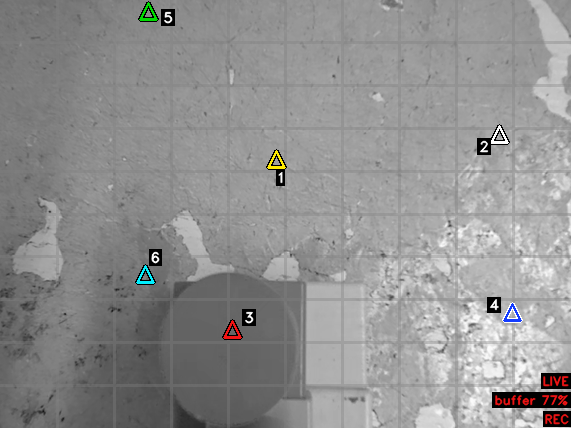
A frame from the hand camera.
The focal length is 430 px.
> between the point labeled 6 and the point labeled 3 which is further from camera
The point labeled 6.
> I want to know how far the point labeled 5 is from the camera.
184 mm.
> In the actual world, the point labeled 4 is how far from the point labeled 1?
103 mm.
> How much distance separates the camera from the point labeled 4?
163 mm.
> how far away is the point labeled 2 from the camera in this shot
175 mm.
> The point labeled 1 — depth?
173 mm.
